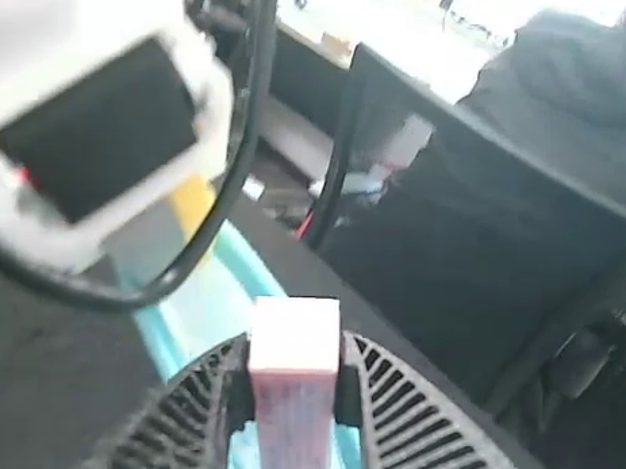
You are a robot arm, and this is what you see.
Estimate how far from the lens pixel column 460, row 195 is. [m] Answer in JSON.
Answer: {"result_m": 0.68}
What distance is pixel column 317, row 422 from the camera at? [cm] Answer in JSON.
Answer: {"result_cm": 13}
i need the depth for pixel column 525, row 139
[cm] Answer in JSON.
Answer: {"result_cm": 71}
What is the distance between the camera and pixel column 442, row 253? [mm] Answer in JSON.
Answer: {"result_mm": 701}
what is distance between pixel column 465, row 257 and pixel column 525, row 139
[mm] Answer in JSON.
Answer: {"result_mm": 158}
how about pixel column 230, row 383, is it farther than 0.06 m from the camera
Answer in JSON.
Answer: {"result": true}
